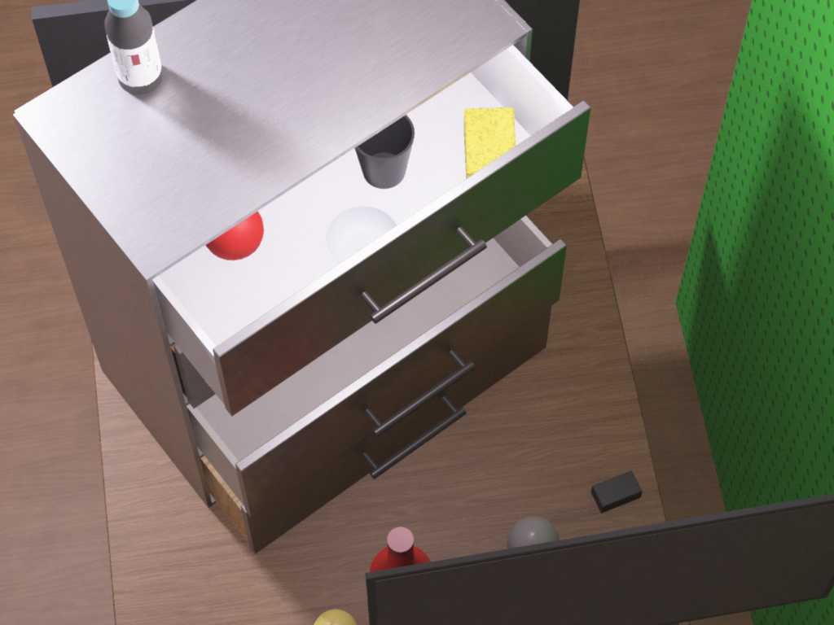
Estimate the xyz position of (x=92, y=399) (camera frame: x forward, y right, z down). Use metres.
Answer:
(3.241, -0.548, 0.148)

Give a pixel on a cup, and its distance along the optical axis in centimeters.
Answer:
[387,154], 218.5 centimeters

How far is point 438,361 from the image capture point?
2.34m

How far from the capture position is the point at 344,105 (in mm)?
2038

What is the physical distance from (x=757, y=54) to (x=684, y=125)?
931 millimetres

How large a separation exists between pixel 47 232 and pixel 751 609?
1573 mm

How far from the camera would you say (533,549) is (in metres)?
2.02

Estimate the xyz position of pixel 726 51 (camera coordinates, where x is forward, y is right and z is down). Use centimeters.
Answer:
(356.3, 57.4, -48.5)

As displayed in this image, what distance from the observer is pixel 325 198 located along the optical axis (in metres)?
2.16

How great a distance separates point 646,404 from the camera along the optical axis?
323.5cm

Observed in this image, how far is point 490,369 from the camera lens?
8.274 feet

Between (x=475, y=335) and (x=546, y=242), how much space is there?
14.4 cm

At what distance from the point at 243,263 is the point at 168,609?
0.55 m

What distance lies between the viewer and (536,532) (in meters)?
2.42

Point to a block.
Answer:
(616, 491)

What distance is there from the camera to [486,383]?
255.2 centimetres

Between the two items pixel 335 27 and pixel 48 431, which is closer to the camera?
pixel 335 27

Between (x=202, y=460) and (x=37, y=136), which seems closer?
(x=37, y=136)
